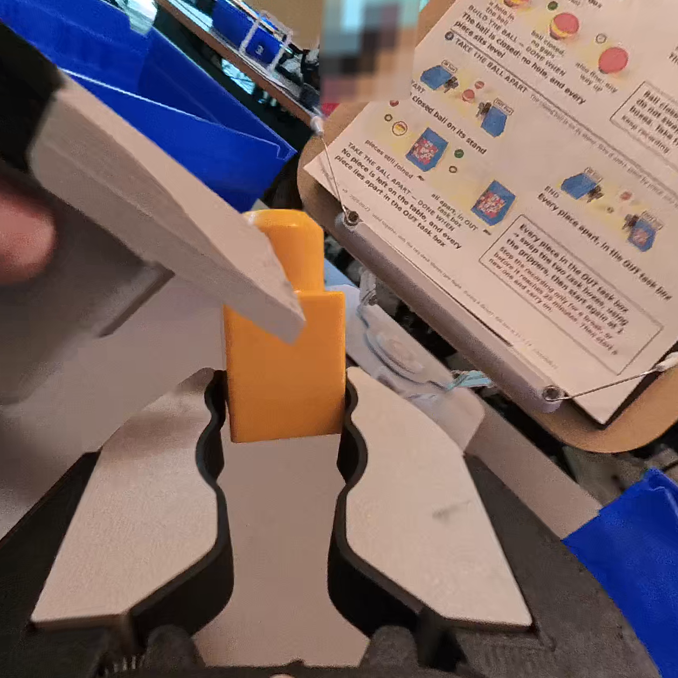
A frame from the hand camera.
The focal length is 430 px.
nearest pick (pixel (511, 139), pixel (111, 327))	pixel (111, 327)
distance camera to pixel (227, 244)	8.0 centimeters
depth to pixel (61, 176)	6.5 centimeters
